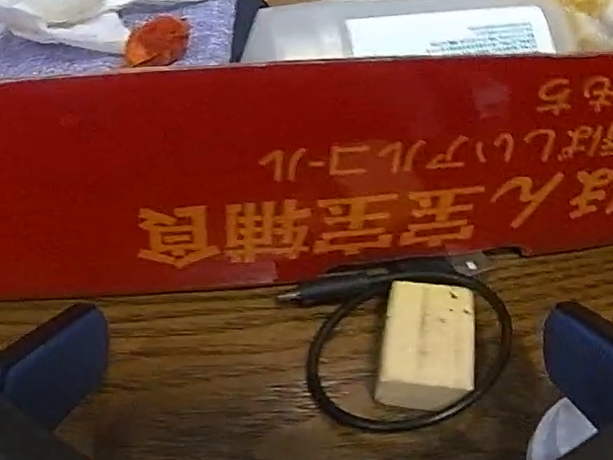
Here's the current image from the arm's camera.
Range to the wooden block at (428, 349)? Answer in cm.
15.6

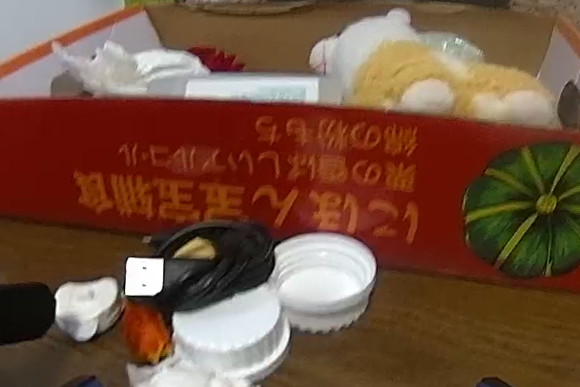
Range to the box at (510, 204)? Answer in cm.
19.7

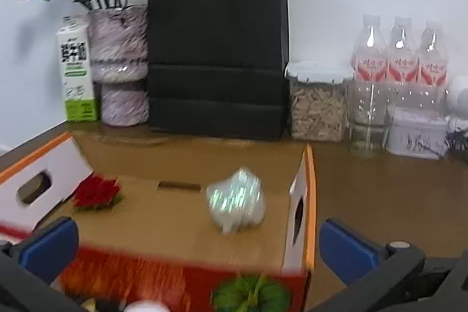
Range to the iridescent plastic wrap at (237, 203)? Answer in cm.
37.4

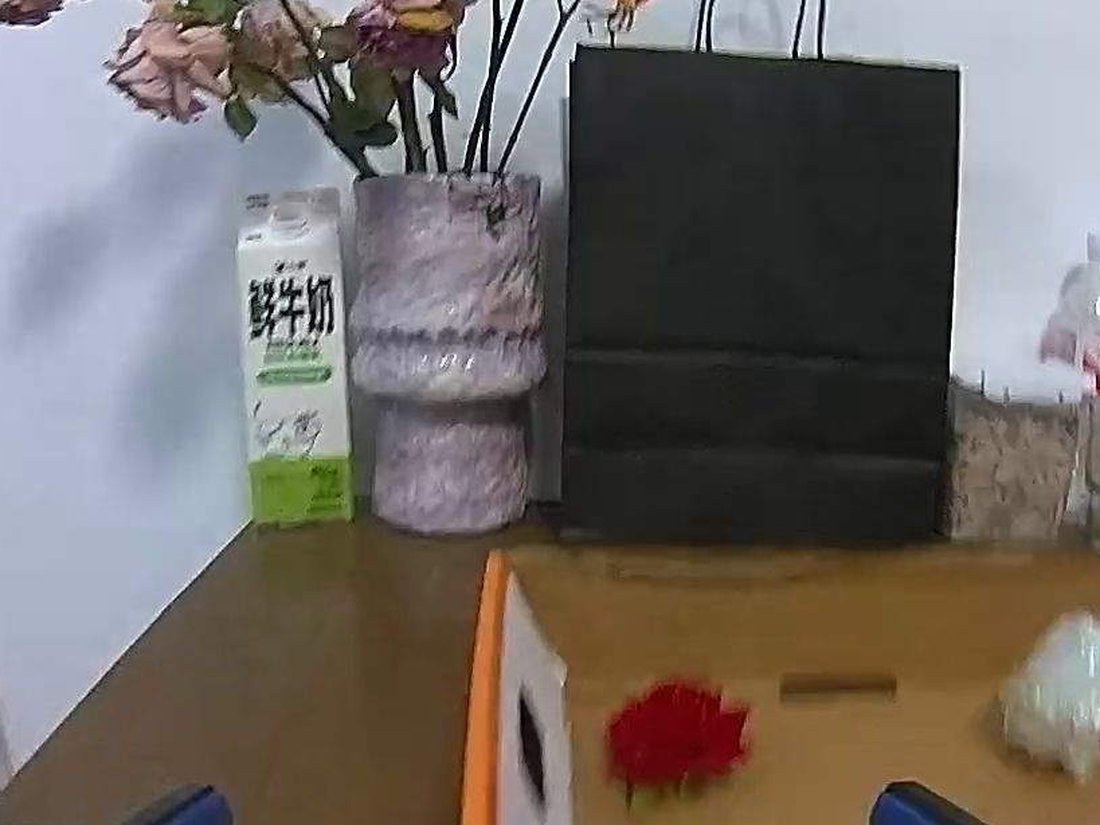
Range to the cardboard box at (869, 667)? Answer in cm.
46.9

